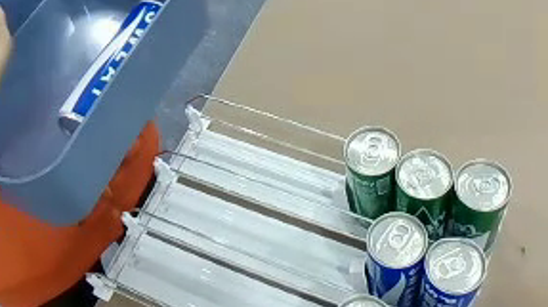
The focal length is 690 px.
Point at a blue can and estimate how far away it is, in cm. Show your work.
Location: (396, 241)
Edge pixels: (368, 256), (423, 264)
Size in pixels = sqrt((423 - 368)^2 + (264 - 256)^2) = 56 px
Real size: about 4.6 cm
Distance from the camera = focal length * real size / size in pixels = 690 * 4.6 / 56 = 56.7 cm
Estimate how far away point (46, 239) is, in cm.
73.0
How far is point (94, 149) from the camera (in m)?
0.507
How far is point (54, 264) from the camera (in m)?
0.764
